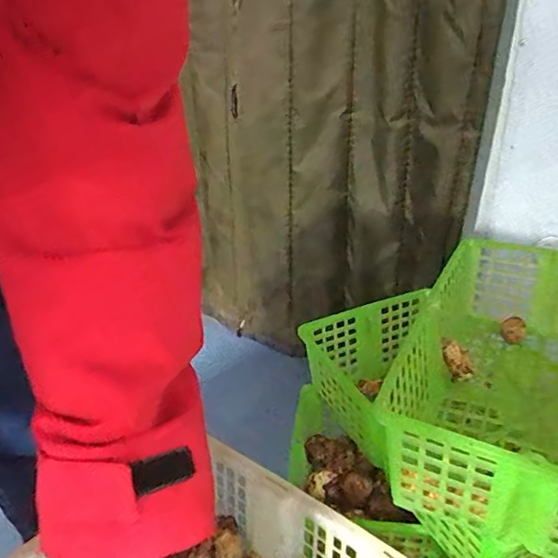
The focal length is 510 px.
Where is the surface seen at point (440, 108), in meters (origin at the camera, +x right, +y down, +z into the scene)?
(0.312, -0.329, 0.982)

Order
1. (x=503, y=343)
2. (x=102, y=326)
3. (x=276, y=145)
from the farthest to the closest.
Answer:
(x=276, y=145) → (x=503, y=343) → (x=102, y=326)

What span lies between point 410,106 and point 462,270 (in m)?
0.489

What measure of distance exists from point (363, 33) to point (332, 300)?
62.0 cm

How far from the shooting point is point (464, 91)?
0.933m

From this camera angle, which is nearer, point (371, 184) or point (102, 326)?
point (102, 326)

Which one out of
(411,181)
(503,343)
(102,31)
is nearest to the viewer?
(102,31)

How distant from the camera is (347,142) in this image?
1145mm

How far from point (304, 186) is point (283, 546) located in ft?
2.964

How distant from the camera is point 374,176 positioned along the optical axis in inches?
45.13

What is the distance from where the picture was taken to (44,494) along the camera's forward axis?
12.64 inches

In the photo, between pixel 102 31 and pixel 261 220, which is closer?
pixel 102 31

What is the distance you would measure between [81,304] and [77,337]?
19 mm

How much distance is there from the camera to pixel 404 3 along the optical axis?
3.167 feet

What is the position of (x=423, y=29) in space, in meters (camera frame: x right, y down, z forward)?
(0.270, -0.466, 0.955)

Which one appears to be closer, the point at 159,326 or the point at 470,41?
the point at 159,326

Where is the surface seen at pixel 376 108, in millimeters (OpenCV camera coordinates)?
(203, -353, 1064)

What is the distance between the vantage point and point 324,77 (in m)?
1.085

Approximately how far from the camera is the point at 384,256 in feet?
3.970

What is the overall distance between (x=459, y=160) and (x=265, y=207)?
0.486 m

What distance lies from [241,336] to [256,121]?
62.4 cm

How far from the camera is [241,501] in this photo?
19.33 inches

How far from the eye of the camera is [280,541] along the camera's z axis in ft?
1.486
